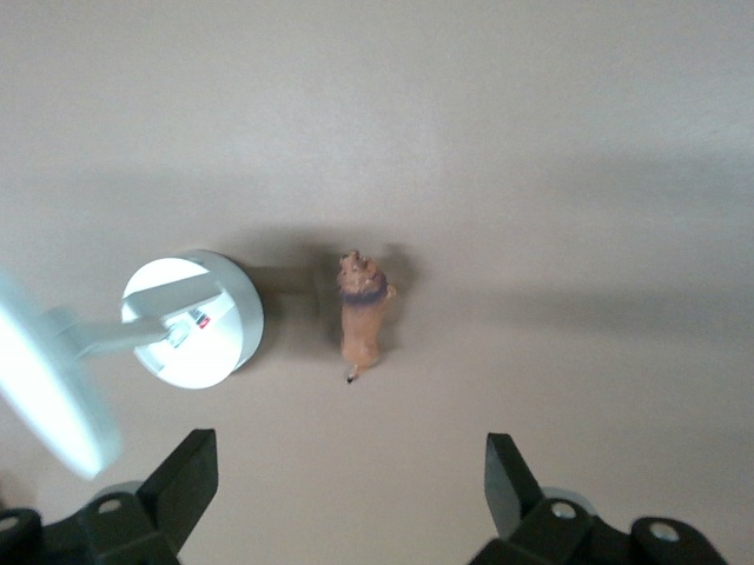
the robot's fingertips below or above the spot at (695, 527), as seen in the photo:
above
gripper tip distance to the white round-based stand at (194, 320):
11.0 inches
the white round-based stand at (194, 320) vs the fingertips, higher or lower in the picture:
higher
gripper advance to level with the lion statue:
6.0 inches
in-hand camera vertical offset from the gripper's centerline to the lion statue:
1.3 inches up
